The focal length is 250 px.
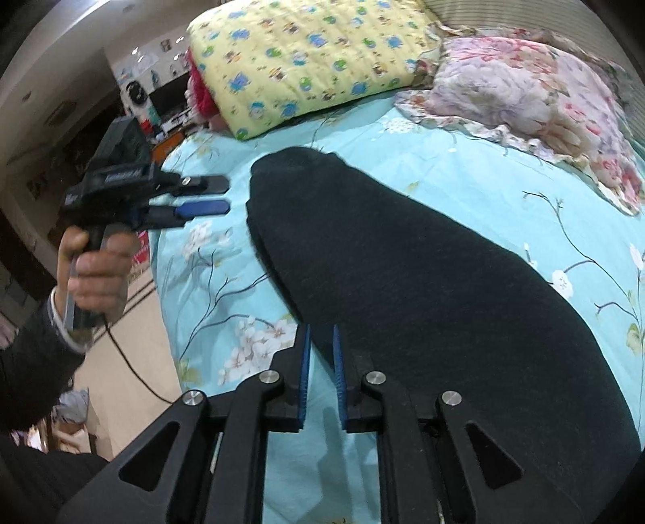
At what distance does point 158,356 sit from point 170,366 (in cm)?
14.4

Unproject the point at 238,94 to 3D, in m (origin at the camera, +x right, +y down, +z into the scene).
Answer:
(-0.132, -0.274, 0.309)

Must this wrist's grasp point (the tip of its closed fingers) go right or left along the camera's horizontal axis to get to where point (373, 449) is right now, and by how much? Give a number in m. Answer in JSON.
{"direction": "right", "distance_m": 0.031}

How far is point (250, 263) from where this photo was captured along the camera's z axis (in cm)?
24.4

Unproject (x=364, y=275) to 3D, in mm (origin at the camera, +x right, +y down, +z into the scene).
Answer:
(32, 6, 184)

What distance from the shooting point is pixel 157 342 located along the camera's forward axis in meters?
1.22

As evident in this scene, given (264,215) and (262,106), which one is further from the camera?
(262,106)

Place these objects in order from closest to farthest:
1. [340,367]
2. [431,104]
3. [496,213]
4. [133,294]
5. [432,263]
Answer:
1. [340,367]
2. [432,263]
3. [496,213]
4. [431,104]
5. [133,294]

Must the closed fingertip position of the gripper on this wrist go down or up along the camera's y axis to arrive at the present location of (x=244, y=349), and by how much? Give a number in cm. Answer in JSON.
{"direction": "down", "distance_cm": 3.0}

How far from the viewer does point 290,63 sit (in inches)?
12.20

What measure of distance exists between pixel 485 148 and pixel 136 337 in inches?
75.63

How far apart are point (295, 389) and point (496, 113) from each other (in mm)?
423

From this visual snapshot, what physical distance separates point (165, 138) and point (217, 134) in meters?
2.21

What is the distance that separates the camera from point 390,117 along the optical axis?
349mm

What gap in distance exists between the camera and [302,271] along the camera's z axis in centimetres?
20.4

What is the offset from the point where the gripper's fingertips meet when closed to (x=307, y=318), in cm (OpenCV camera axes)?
(-1.1, 0.1, 5.1)

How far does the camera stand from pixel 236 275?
23.9cm

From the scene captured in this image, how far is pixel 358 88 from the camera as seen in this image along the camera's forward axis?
362 mm

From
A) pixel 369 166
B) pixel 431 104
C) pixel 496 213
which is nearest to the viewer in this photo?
pixel 496 213

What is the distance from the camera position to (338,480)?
11.2 cm

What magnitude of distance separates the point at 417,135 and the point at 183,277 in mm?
373

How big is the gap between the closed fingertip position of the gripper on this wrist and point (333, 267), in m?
0.08

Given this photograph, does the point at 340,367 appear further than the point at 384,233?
No

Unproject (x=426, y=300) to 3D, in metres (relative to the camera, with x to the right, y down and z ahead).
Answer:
(0.070, 0.022, 0.155)

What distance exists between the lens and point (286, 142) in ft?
1.22

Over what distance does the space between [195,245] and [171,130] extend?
245.2 centimetres

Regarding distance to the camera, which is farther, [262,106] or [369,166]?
[262,106]
